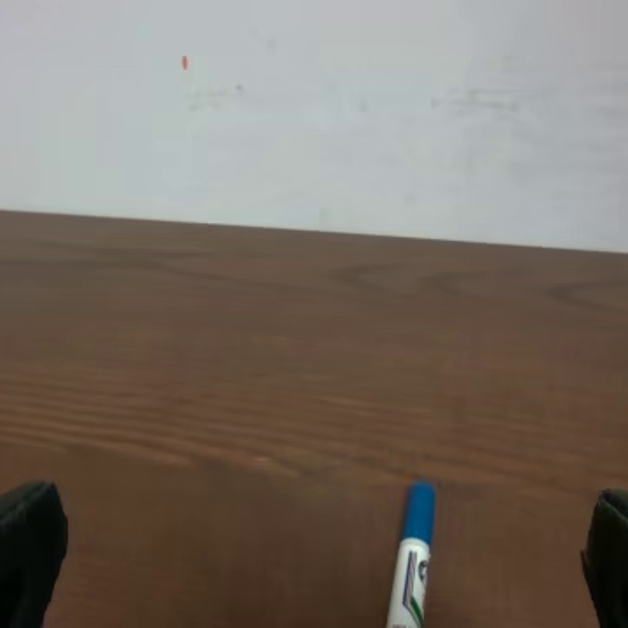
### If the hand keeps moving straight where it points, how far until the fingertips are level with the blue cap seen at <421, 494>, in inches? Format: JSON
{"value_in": 6.4}

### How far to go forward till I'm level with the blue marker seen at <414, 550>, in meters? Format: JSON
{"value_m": 0.121}

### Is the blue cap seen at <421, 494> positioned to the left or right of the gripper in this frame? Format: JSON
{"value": "right"}

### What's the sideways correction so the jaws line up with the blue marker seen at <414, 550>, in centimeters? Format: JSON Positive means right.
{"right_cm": 4.4}

